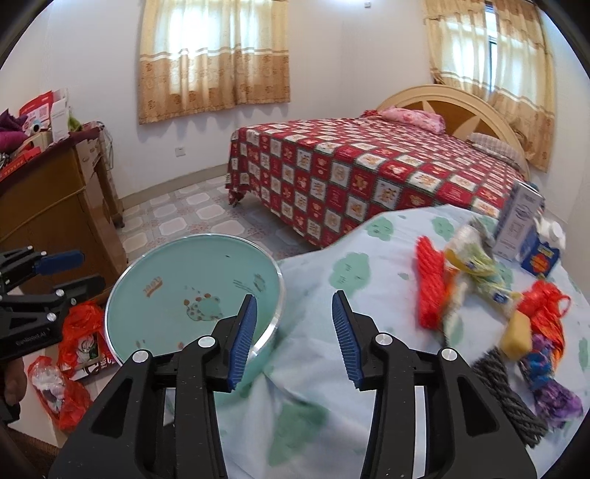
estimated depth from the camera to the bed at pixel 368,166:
65 cm
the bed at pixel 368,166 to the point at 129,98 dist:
191 cm
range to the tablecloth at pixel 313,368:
15 cm
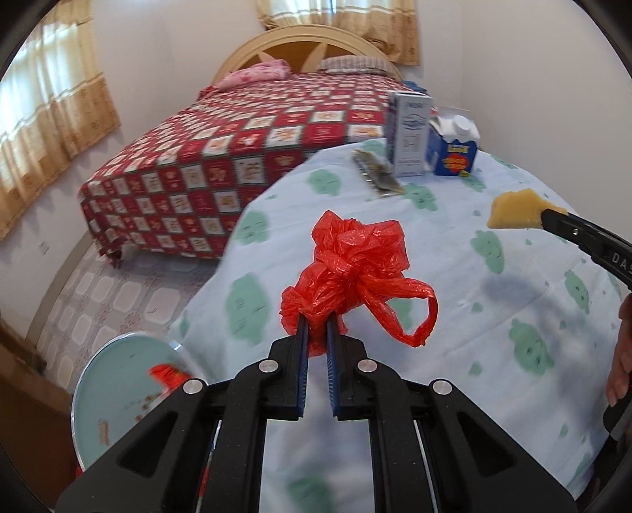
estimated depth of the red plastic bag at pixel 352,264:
12 cm
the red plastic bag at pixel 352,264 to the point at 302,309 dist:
3 cm
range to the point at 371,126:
50 cm
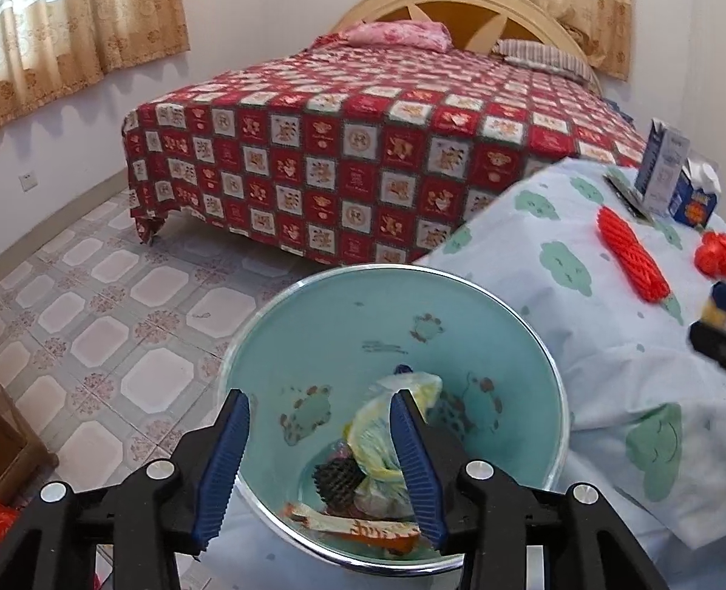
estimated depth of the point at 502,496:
7 cm
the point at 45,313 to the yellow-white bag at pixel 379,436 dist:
143 cm
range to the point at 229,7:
196 cm
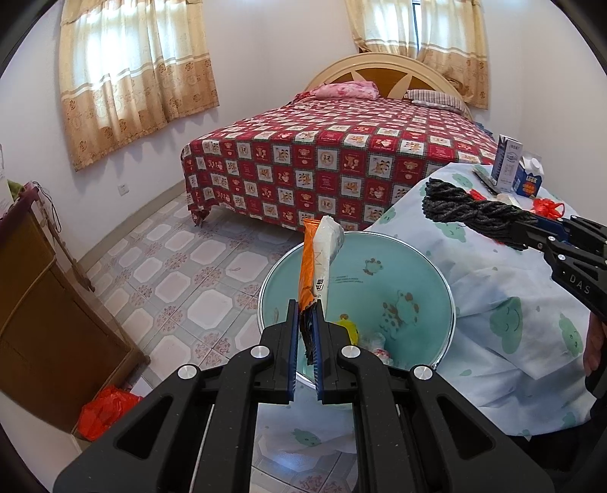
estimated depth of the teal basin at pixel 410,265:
30 cm
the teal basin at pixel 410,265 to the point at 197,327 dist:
91 cm
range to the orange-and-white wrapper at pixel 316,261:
13 cm
